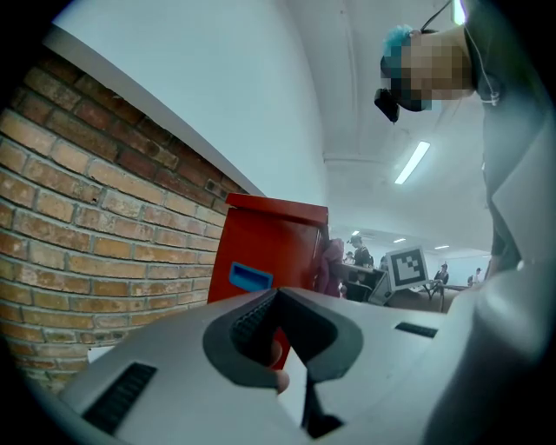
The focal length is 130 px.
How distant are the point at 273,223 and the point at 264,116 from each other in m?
0.534

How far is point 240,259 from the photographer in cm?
21.4

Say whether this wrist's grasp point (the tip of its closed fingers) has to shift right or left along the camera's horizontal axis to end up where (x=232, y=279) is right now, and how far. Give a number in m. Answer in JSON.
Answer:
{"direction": "left", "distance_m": 0.087}

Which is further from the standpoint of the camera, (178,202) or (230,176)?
(230,176)

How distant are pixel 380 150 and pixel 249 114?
256.6 centimetres

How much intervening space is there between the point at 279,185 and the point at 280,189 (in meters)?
0.026

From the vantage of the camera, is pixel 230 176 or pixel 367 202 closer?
pixel 230 176

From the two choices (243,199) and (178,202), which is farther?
(178,202)

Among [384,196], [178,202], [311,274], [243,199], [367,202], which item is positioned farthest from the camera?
[367,202]

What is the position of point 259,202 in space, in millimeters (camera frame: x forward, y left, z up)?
(214, 32, 34)

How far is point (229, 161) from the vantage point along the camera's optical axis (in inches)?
14.92

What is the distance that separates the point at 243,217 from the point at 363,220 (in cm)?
422.6

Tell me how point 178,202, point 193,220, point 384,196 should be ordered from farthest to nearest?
point 384,196, point 193,220, point 178,202

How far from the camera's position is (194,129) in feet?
0.810

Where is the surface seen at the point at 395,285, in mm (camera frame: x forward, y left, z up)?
(153, -182, -98)

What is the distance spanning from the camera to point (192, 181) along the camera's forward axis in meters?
0.405

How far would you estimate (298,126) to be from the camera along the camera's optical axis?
856mm

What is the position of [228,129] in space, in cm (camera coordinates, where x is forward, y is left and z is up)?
(33.6, 15.4, 28.3)

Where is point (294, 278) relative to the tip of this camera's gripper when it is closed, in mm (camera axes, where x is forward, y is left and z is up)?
(64, -14, -24)

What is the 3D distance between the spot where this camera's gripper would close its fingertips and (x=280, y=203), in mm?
118

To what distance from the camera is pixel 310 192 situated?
1.477m

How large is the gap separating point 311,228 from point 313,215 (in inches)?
0.92

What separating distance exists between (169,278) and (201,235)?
0.656 feet

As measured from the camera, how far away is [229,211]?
0.831ft

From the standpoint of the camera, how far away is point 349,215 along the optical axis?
12.151 feet

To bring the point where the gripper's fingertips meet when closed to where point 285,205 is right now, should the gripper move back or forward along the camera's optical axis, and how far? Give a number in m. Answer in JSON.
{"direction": "forward", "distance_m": 0.081}

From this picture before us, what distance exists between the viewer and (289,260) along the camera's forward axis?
0.183 metres
